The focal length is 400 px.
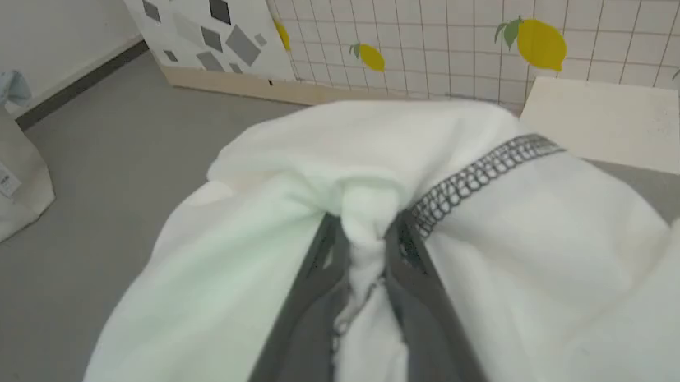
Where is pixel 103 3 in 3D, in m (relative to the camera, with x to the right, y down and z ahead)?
(-0.864, -0.686, 1.453)

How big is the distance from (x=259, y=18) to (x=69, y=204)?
0.66 m

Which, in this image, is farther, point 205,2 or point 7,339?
point 205,2

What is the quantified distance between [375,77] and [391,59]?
0.219 feet

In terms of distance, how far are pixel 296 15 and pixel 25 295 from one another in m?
0.81

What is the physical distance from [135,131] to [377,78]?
0.76 meters

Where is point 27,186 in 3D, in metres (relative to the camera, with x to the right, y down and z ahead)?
(-0.751, -0.012, 0.961)

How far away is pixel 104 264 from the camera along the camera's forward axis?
32.11 inches

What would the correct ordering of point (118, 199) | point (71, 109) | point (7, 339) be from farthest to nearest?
point (71, 109) > point (118, 199) > point (7, 339)

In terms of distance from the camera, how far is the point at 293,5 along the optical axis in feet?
2.82

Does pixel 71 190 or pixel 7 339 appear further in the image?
pixel 71 190

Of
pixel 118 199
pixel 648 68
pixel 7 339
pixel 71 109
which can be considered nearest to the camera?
pixel 648 68

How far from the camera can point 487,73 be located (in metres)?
0.75

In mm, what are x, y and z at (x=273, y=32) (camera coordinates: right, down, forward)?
(-156, -373, 936)

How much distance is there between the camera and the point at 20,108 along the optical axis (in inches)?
51.75

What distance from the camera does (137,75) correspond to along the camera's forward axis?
4.877 ft

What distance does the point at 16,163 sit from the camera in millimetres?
939

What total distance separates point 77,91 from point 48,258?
0.85 meters

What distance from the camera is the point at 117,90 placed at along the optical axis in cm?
143.4

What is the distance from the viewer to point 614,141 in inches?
21.99

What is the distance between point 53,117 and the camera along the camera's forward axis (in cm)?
141.8

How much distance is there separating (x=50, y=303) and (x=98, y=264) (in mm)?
108

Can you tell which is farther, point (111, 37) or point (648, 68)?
point (111, 37)
